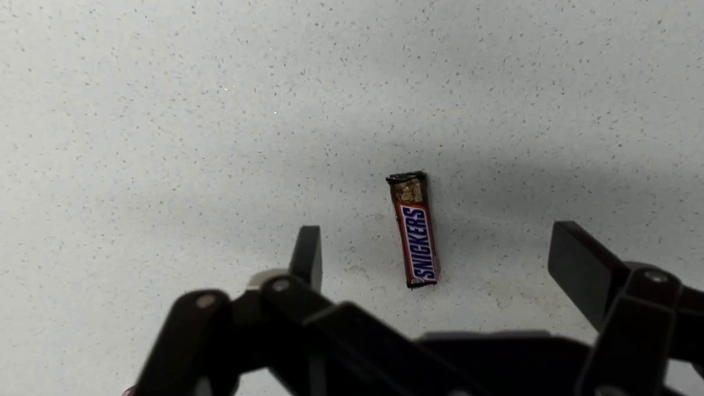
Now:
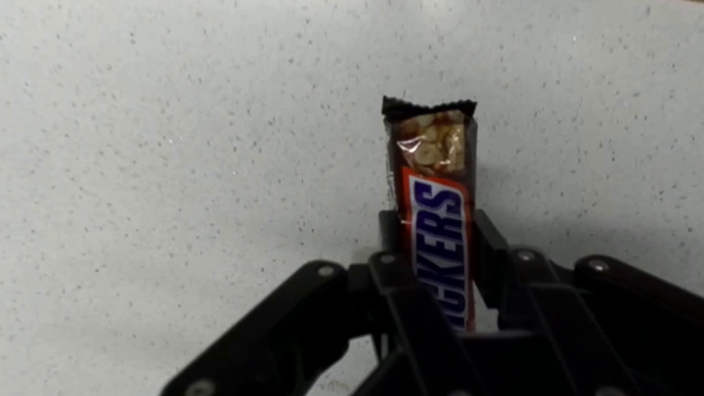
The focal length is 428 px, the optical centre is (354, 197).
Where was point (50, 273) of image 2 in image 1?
[139, 193]
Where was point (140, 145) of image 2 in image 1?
[203, 93]
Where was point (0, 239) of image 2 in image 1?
[100, 168]
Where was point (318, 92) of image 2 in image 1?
[337, 48]
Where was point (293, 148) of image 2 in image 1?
[320, 92]
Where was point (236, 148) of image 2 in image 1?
[276, 93]
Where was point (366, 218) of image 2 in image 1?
[376, 144]
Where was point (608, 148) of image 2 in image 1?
[558, 85]
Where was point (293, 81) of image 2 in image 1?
[318, 40]
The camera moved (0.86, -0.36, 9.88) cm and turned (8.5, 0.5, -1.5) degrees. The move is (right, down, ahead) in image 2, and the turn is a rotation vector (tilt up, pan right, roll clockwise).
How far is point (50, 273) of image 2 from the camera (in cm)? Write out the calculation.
Match in image 1: (139, 193)
Lens distortion: small
Corrected for the turn = (139, 193) rotated by (-8.5, -0.5, 1.5) degrees = (132, 251)
Parallax in x = 132 - 50 = 82 px
Pixels from centre = 132 - 354 = -222 px
Depth = (focal length × move right - pixels from centre × move ahead) / parallax = (428 × 0.86 - (-222) × 9.88) / 82 = (368.08 - (-2193.36)) / 82 = 2561.44 / 82 = 31.2 cm
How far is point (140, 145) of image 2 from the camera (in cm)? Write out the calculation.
Match in image 1: (203, 93)
Lens distortion: small
Corrected for the turn = (203, 93) rotated by (-8.5, -0.5, 1.5) degrees = (205, 154)
Parallax in x = 205 - 140 = 65 px
Pixels from centre = 205 - 354 = -149 px
Depth = (focal length × move right - pixels from centre × move ahead) / parallax = (428 × 0.86 - (-149) × 9.88) / 65 = (368.08 - (-1472.12)) / 65 = 1840.2 / 65 = 28.3 cm
